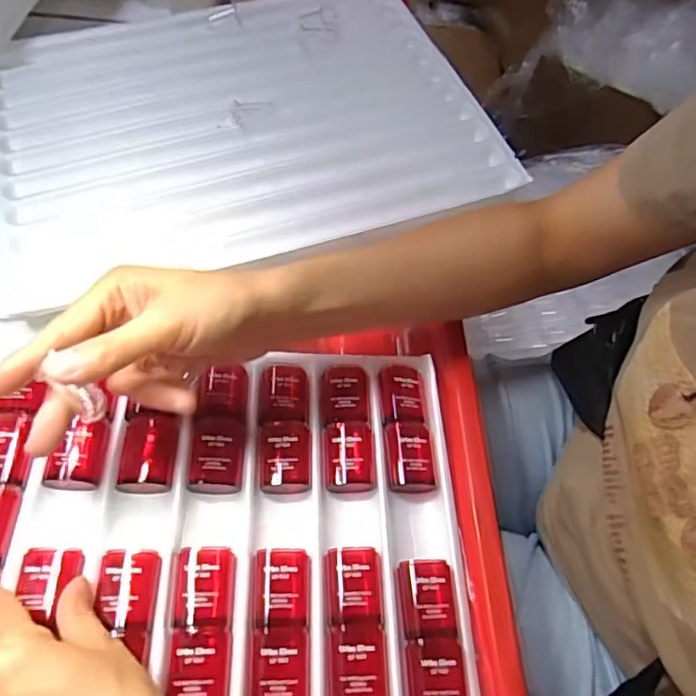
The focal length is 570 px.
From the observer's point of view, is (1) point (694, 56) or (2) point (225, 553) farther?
(1) point (694, 56)

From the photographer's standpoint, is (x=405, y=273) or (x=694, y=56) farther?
(x=694, y=56)

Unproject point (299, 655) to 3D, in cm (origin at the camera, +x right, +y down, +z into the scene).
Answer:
(-2.5, 16.1, 30.2)

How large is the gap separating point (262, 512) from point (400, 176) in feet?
0.90

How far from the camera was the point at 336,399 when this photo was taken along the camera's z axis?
38.3cm

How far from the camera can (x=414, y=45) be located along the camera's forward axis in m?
0.53

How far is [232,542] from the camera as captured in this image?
342 millimetres

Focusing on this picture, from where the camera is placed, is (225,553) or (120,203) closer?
(225,553)

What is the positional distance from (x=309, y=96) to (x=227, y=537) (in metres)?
0.36

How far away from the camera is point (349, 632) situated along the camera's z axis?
0.31 metres

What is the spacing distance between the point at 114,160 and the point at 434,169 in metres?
0.25

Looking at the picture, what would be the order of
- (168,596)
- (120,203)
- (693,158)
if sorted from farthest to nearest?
1. (120,203)
2. (168,596)
3. (693,158)

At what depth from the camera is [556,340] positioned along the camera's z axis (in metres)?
0.73

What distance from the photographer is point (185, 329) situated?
0.28 m

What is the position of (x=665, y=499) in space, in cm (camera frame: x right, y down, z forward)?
(16.1, 7.7, 29.1)

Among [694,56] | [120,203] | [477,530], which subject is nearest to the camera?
[477,530]

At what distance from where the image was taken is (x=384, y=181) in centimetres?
44.6

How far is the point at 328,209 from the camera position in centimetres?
42.8

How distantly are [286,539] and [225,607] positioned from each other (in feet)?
0.18

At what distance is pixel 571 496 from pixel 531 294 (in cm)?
14.6

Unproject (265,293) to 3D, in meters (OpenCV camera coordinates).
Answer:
(-0.043, -0.029, 0.297)

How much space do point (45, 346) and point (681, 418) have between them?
31.1 centimetres

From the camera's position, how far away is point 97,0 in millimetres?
628
